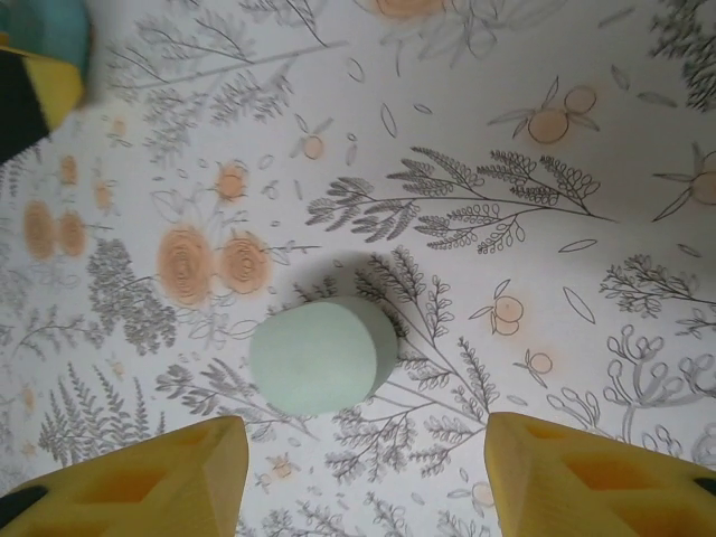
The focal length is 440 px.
**Let me know whether the mint-green case exceeds 6.9cm in width. Yes or no?**
No.

